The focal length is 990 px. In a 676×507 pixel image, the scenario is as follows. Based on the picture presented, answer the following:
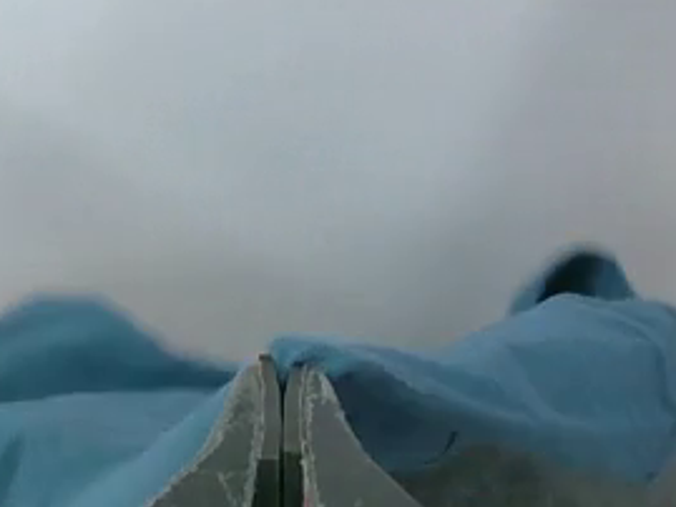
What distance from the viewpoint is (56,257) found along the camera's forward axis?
0.856 m

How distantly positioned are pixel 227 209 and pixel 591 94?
295mm

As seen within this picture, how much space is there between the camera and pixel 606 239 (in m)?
0.744

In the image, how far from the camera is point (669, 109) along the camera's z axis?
665 mm

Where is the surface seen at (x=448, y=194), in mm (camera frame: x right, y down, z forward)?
(82, -44, 741)

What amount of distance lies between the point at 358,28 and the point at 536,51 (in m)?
0.119

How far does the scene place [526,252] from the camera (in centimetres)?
76.5

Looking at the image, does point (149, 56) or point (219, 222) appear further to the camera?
point (219, 222)

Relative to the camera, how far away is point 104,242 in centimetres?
83.5

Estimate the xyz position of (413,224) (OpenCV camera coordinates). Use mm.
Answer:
(58, -22, 767)

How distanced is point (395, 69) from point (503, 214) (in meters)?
0.145

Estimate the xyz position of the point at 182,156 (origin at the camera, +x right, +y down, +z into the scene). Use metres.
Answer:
(-0.121, -0.075, 0.759)

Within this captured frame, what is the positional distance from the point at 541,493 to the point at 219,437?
69.8 cm

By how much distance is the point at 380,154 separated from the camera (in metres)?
0.729

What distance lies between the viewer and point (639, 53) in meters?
0.642

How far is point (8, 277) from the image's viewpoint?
0.884 meters

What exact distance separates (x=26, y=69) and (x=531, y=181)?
1.262 feet

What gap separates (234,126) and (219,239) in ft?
0.379

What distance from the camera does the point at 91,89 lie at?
732 millimetres
